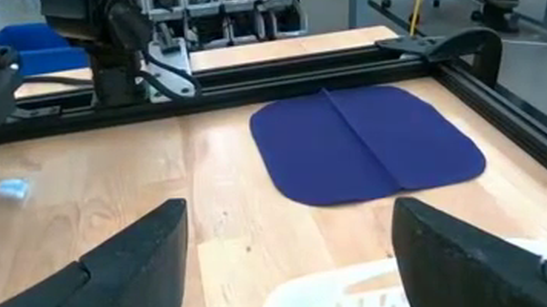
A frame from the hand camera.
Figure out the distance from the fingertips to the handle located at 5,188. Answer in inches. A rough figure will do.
~17 in
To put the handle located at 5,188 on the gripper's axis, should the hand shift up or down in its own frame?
down
